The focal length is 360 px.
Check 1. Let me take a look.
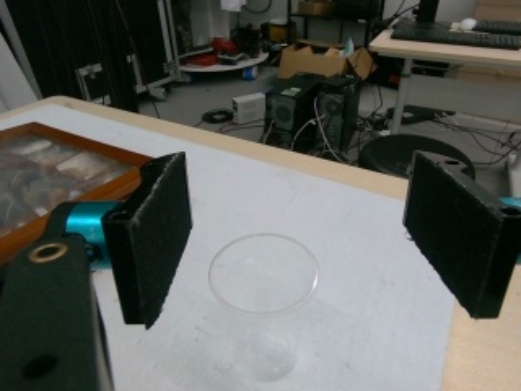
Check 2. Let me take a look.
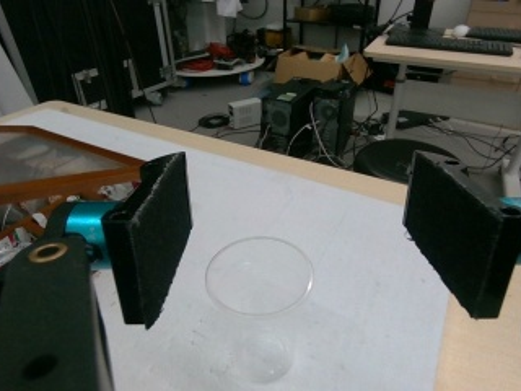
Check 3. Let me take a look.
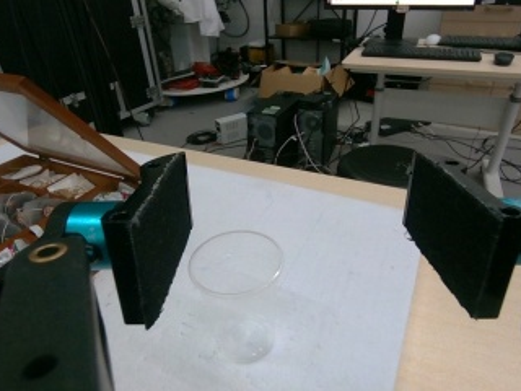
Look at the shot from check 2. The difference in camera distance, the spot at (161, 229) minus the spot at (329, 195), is -0.38 meters.
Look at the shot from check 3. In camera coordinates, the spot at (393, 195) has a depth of 0.52 meters.
